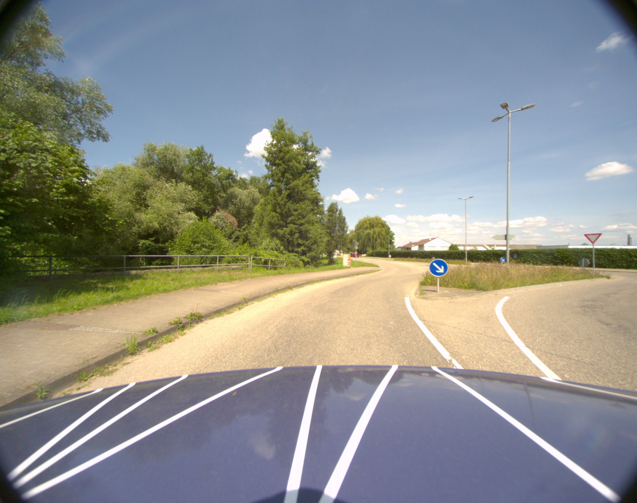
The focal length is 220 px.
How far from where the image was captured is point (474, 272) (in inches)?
420

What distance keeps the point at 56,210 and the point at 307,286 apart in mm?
8813

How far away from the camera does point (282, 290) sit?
925cm

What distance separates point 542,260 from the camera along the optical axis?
32.4m

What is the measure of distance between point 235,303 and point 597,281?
67.3ft

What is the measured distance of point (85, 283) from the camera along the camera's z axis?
28.5ft

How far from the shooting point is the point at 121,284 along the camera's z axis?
883 centimetres

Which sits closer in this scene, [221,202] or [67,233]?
[67,233]

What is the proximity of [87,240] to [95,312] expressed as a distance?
4442 millimetres

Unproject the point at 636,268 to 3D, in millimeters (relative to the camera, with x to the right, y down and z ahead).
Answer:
(35827, 1591, 25314)

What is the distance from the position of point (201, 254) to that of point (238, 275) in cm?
702

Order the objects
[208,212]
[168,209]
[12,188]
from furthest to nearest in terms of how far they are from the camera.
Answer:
[208,212]
[168,209]
[12,188]

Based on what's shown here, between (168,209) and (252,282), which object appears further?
(168,209)

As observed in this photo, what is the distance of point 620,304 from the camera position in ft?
25.9

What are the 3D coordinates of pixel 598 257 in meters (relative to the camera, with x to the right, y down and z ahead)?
(34.40, 0.38, 27.63)

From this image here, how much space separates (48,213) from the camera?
6.34 meters

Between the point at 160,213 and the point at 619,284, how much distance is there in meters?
37.2

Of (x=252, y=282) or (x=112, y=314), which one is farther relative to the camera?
(x=252, y=282)

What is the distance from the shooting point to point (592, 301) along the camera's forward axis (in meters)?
8.02

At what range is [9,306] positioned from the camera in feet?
18.5

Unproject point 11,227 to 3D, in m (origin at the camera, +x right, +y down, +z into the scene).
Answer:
(-8.04, -0.69, 5.84)

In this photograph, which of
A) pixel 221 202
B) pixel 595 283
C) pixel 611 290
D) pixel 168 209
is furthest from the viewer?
pixel 221 202

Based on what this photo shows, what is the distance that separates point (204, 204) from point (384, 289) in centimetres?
3179
